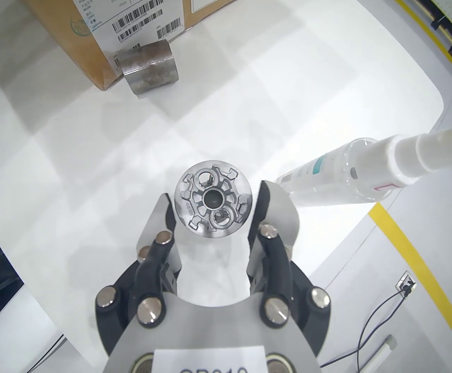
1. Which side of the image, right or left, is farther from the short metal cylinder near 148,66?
right
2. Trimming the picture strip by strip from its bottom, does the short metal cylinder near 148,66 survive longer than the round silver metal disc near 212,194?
yes
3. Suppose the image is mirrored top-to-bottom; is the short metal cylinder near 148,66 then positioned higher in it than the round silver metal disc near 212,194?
no
